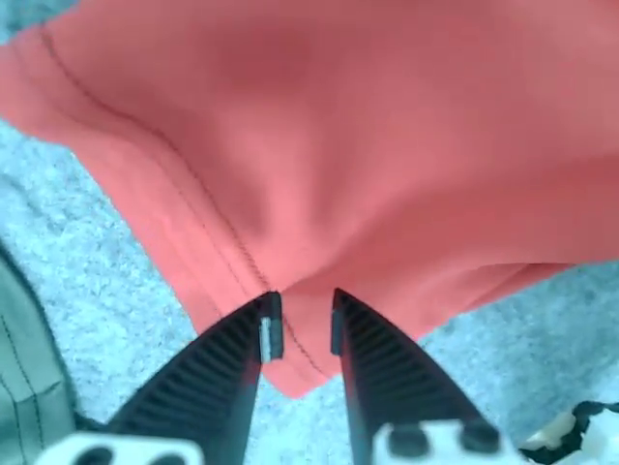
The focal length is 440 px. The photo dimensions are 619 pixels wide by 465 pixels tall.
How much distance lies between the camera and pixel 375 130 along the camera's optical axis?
14.0 centimetres

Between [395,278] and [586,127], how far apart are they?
0.081 metres

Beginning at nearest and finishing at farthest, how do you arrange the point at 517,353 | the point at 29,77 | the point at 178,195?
the point at 29,77 → the point at 178,195 → the point at 517,353

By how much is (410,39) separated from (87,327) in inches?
5.67

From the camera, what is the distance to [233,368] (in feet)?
0.324

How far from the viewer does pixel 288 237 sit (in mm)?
154

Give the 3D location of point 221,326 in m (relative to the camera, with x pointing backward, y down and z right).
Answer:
(-0.111, 0.024, -0.022)

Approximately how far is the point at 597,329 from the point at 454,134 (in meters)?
0.125

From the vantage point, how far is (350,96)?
0.133m

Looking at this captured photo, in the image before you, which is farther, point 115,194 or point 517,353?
point 517,353

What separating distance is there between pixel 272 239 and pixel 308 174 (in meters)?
0.027

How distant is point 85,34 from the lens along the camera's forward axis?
4.40 inches

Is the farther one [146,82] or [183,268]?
[183,268]

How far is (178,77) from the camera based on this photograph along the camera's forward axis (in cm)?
12.1

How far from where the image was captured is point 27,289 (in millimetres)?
145

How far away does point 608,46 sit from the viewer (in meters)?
0.133

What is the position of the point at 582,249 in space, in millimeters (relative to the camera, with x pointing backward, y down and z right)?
(-167, 6, 105)

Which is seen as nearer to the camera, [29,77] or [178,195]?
[29,77]

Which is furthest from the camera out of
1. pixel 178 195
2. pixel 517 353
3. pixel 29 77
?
pixel 517 353

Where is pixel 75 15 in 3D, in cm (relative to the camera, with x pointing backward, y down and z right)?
(-11.0, -5.5, -5.8)

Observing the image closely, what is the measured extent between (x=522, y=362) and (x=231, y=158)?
16.3 cm

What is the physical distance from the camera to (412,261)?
161 mm
